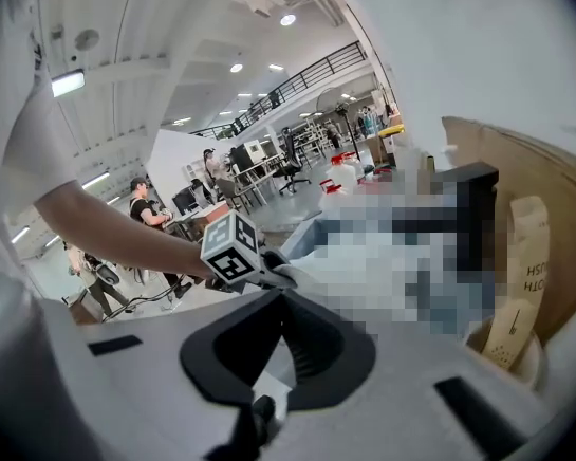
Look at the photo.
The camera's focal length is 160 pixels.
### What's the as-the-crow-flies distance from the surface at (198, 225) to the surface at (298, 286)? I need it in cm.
254.4 centimeters.

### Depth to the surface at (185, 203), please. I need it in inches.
150.4 inches.

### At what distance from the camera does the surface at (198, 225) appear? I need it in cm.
237.9 centimeters.

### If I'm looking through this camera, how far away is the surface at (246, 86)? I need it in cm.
458.8 centimeters.

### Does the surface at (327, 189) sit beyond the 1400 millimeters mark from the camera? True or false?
False.

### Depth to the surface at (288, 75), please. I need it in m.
4.312 meters.

